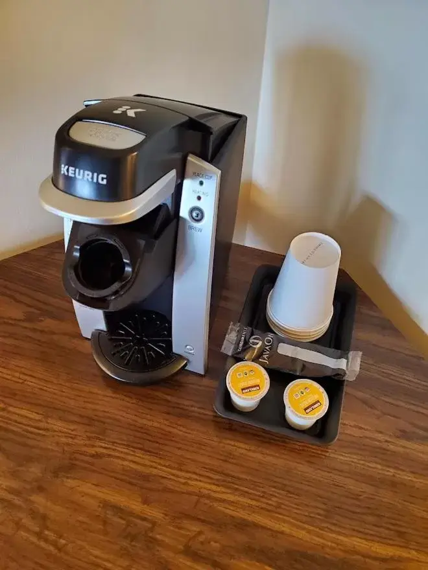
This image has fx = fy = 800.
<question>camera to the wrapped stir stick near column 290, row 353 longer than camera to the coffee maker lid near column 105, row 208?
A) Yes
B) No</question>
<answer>A</answer>
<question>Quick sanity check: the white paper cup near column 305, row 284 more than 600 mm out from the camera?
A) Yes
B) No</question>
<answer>A</answer>
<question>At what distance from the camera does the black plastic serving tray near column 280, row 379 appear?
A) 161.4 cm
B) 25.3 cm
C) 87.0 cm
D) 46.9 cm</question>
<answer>C</answer>
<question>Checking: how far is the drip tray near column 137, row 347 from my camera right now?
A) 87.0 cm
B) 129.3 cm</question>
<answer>A</answer>
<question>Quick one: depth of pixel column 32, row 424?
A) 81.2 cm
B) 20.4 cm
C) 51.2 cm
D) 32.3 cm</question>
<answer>A</answer>
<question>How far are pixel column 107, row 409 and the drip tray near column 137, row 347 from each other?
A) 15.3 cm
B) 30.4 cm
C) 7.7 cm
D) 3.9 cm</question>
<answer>C</answer>
